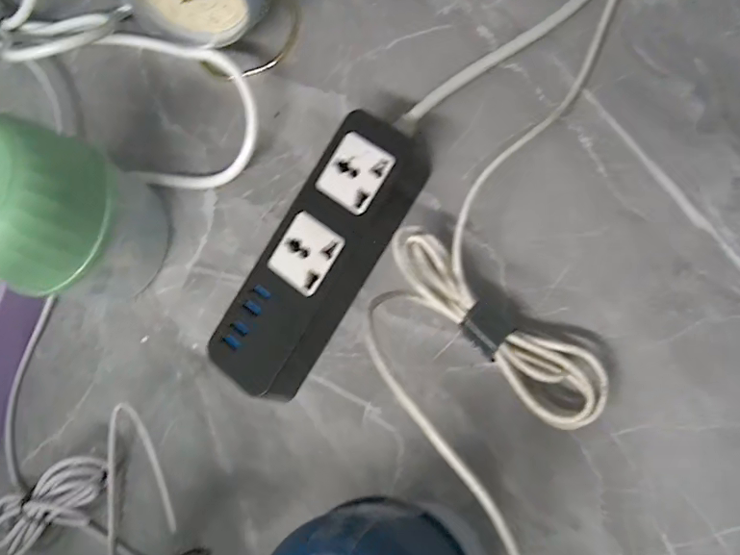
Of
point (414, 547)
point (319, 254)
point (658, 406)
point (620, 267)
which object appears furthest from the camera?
point (319, 254)

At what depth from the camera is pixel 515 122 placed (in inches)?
14.41

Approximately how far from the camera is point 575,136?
352mm

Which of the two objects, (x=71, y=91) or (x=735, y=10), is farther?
(x=71, y=91)

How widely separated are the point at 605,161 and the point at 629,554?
185 millimetres

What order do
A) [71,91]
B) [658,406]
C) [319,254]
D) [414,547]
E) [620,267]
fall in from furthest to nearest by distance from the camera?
[71,91], [319,254], [620,267], [658,406], [414,547]

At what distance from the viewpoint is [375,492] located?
1.134 feet

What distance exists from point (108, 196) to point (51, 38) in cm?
20.5

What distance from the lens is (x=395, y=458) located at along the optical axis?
346mm

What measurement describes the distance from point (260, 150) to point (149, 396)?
0.16 m

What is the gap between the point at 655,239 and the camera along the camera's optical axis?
32.4 centimetres

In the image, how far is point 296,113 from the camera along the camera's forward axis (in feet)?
1.38

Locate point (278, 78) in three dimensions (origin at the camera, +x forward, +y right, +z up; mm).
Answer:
(433, -58, 120)

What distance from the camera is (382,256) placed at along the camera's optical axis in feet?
1.24

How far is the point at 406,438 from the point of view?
34.7cm

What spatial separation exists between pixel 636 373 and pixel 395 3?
0.831 feet

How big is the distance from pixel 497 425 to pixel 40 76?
1.385 ft

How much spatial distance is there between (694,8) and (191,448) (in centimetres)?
36.5

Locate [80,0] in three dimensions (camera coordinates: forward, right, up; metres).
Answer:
(0.520, -0.222, 0.197)

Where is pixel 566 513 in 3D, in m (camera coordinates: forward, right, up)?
(0.309, 0.097, -0.109)

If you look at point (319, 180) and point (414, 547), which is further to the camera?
point (319, 180)

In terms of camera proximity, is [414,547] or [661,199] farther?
[661,199]

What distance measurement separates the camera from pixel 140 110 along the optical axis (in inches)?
18.58
